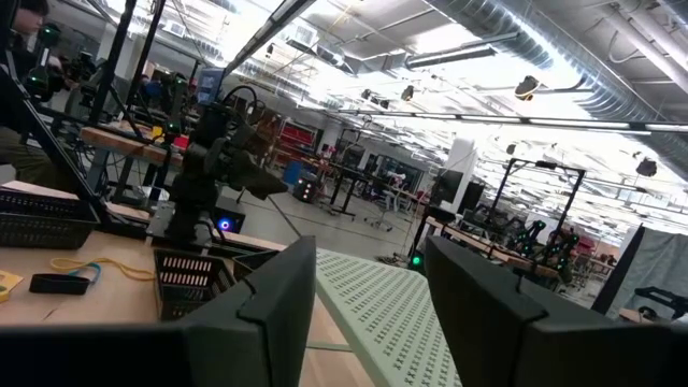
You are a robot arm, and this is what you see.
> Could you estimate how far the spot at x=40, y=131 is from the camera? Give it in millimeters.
595mm
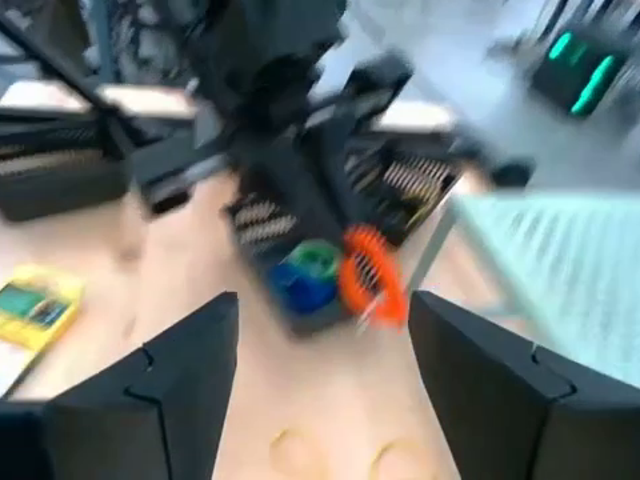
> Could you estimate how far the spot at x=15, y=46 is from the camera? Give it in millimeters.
450mm
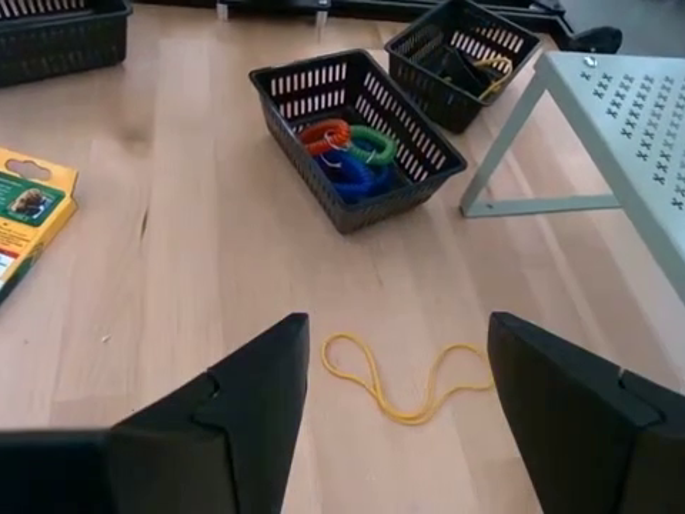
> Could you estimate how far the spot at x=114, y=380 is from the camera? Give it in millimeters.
277mm
